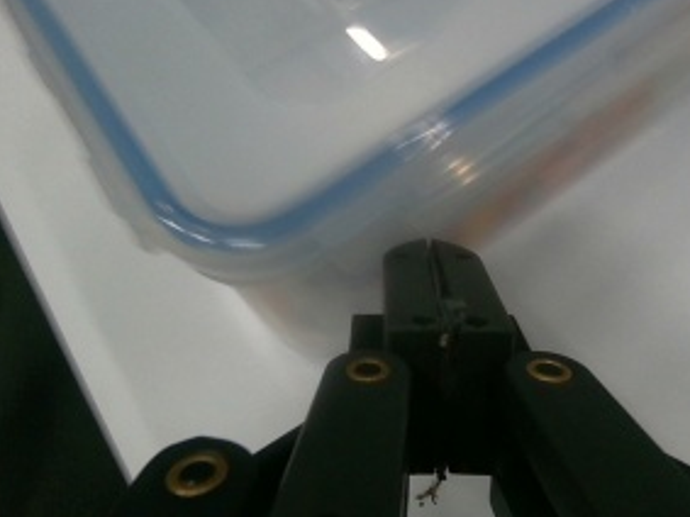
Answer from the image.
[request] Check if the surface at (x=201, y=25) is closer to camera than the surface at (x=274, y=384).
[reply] no
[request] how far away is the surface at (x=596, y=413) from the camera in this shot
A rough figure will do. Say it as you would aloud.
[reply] six centimetres
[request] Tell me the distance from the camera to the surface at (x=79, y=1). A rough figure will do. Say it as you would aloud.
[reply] twenty-three centimetres
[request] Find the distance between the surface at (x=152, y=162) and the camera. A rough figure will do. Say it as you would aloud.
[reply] eighteen centimetres
